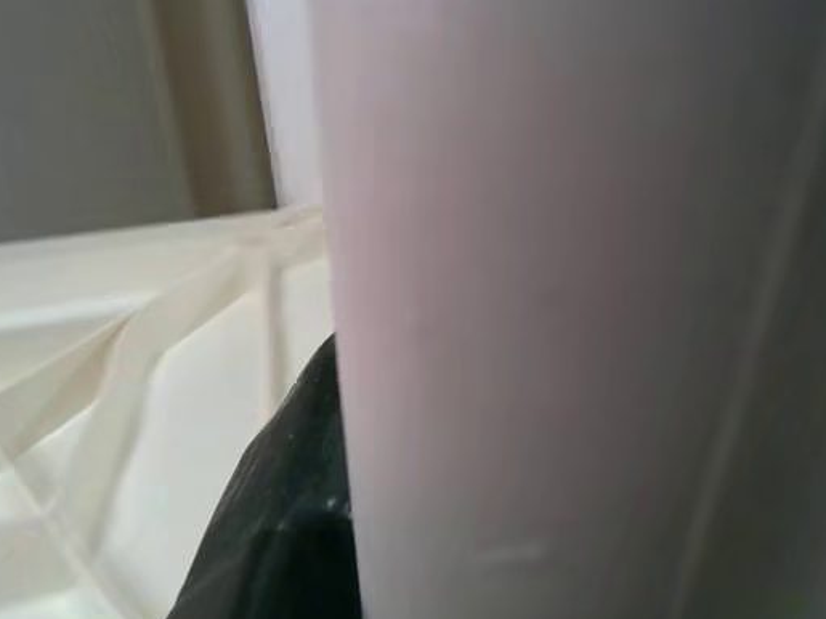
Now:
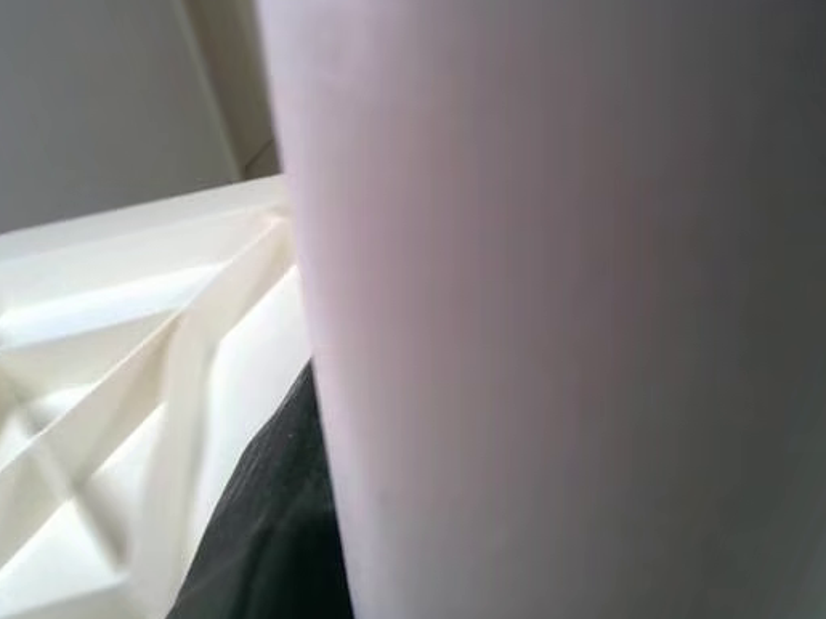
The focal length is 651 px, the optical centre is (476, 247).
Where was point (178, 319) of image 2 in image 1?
[126, 323]
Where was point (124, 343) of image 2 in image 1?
[68, 338]
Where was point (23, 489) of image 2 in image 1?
out of view
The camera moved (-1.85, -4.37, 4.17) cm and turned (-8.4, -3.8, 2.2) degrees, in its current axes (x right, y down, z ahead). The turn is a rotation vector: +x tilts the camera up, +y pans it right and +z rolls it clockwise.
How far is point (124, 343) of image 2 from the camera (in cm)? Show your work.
Same point in image 1: (68, 338)
Lens distortion: small
Corrected for the turn = (68, 338) rotated by (8.4, 3.8, -2.2) degrees = (132, 254)
Shift in y = 254 - 343 = -89 px
Pixels from centre = 254 - 247 = 7 px
Depth = (focal length * move down - pixels from centre * move ahead) / shift = (651 * (-4.37) - 7 * 4.17) / (-89) = (-2844.87 - 29.19) / (-89) = -2874.06 / (-89) = 32.3 cm
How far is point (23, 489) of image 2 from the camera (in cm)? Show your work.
Same point in image 1: out of view, so can't triangulate
Depth ~ 24.6 cm
